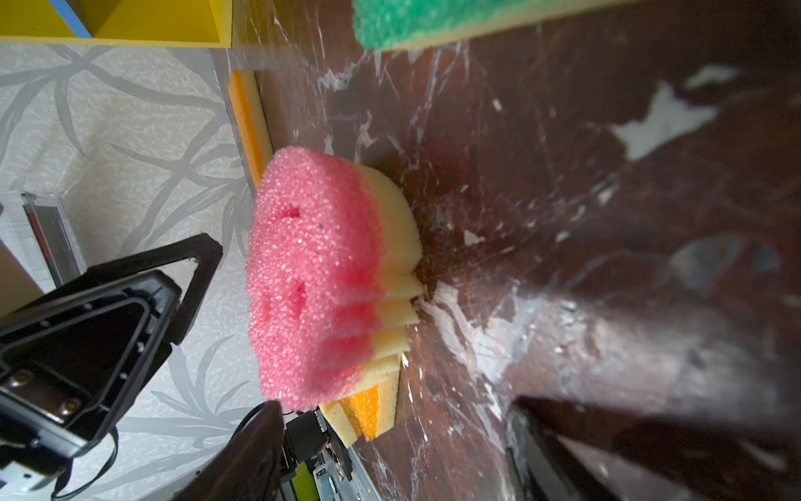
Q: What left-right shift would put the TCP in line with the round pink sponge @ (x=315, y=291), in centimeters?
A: 2.5 left
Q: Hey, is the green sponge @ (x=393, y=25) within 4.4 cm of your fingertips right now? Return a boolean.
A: false
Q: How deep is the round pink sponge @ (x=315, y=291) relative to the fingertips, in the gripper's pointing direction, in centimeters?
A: 1.3
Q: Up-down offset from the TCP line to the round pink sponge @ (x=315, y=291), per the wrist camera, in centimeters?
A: 3.7 up
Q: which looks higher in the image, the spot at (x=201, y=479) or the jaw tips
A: the jaw tips
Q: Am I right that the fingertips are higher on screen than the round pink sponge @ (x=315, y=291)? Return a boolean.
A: false
